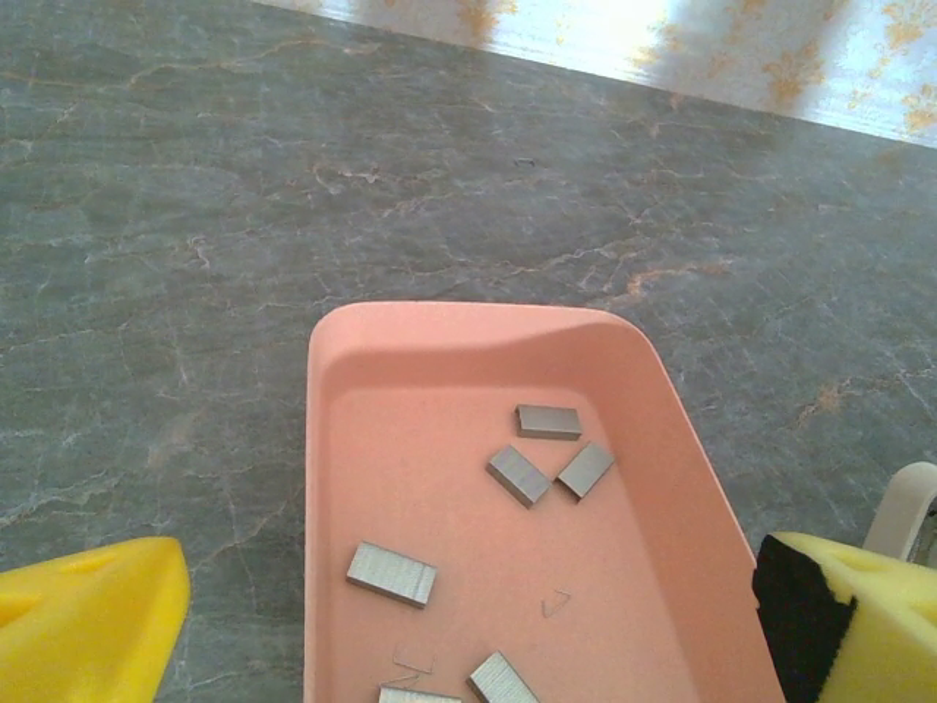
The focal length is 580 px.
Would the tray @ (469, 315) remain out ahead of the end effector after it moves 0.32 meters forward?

nope

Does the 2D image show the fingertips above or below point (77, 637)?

above

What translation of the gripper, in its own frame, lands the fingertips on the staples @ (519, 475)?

0.019 meters to the right, 0.065 meters down, 0.108 meters forward

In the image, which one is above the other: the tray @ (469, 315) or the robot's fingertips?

the tray @ (469, 315)

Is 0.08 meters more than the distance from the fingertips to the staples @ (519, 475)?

nope

